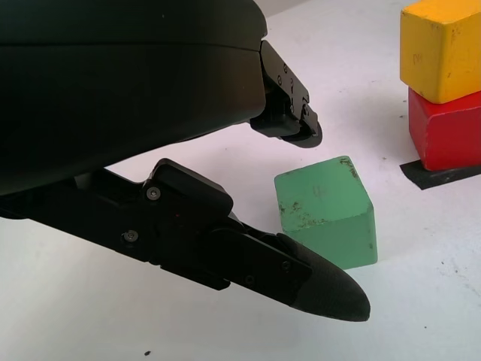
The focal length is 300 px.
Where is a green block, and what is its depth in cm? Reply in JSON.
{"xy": [326, 210], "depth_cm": 15.6}
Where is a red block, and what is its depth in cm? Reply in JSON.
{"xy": [445, 131], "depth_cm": 18.5}
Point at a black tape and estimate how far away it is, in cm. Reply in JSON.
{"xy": [425, 178], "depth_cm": 21.6}
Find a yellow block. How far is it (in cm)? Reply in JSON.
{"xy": [440, 29], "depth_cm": 15.3}
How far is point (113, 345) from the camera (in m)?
0.21
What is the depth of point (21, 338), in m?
0.23
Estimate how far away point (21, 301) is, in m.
0.26
